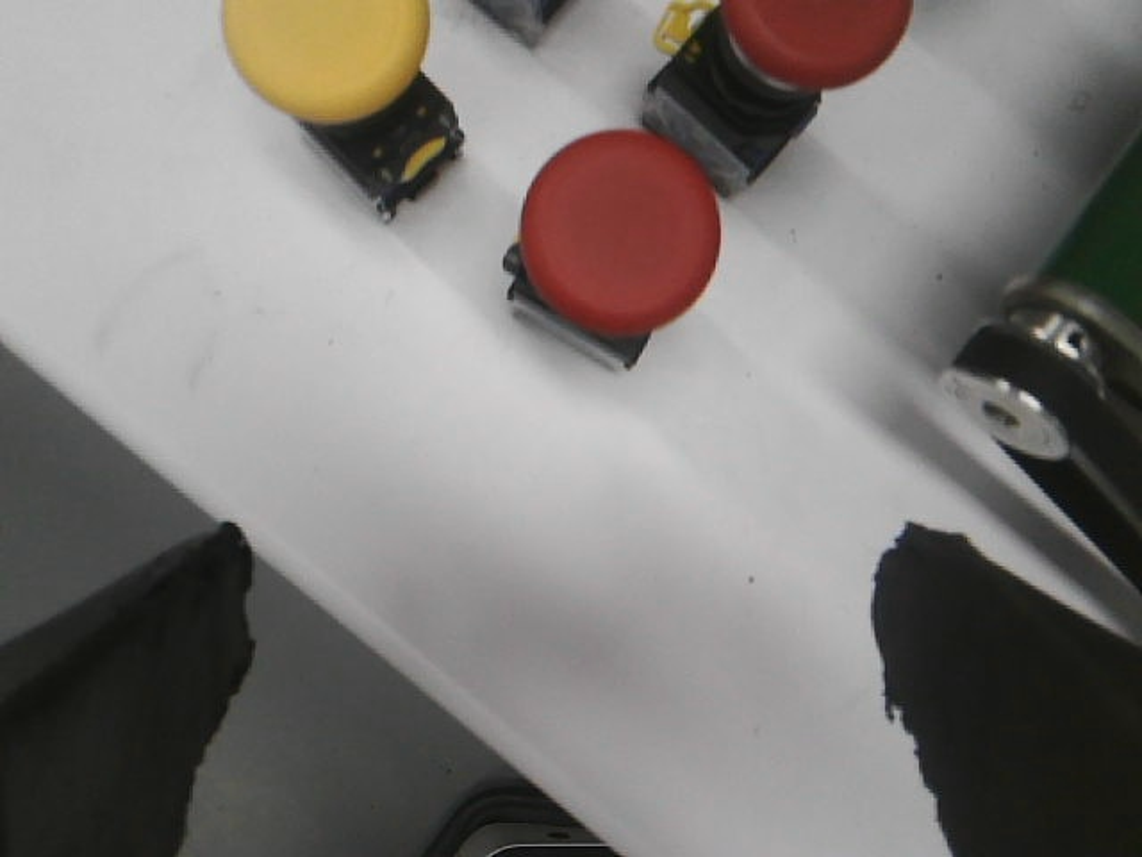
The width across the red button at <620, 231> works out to 4 centimeters.
